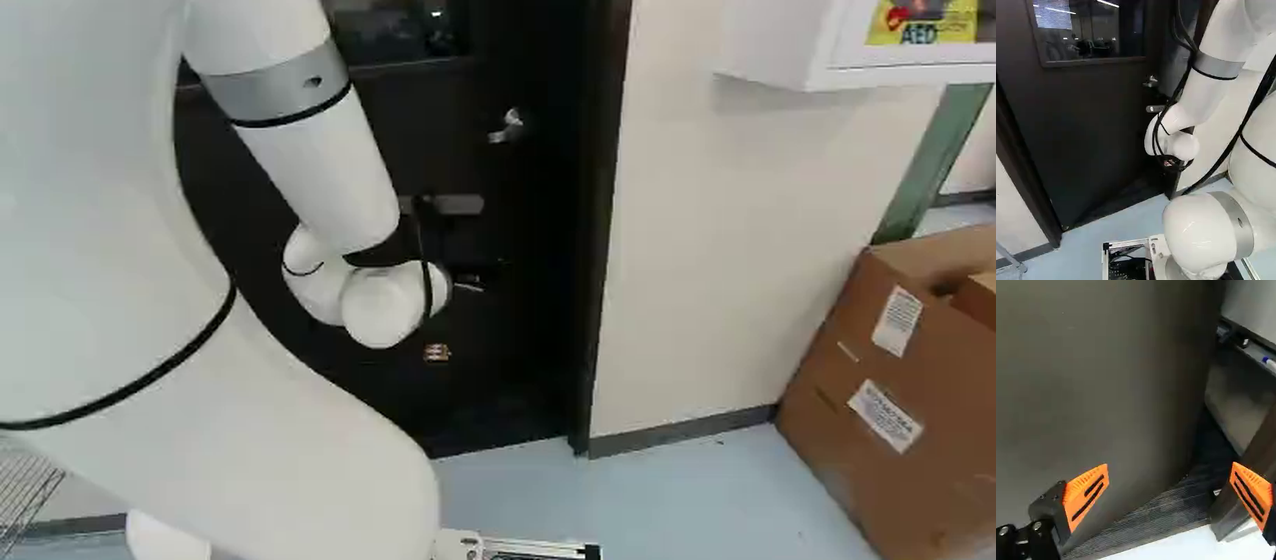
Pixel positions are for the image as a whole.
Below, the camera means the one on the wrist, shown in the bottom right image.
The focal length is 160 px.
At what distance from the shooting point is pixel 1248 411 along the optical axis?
2.972 feet

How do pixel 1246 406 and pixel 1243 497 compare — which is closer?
pixel 1243 497

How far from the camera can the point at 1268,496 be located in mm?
105

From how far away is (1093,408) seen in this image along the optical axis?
0.419 m

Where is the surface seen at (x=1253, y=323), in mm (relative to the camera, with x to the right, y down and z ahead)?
(510, -425, 653)

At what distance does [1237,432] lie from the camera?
1019 millimetres

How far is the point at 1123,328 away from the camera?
0.344 metres

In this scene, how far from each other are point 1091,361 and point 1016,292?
13.5 cm

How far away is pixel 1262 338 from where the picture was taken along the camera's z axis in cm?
61.4

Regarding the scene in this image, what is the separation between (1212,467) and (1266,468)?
752 millimetres

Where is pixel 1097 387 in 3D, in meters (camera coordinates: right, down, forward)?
(-0.084, -0.074, 0.393)

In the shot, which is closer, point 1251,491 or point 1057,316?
point 1251,491

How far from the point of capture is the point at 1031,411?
0.364 m

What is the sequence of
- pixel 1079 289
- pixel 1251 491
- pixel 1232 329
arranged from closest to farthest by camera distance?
pixel 1251 491
pixel 1079 289
pixel 1232 329

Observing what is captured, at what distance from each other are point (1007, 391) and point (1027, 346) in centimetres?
8.6

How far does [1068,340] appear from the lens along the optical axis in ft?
1.051

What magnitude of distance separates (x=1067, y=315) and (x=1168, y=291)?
0.200m
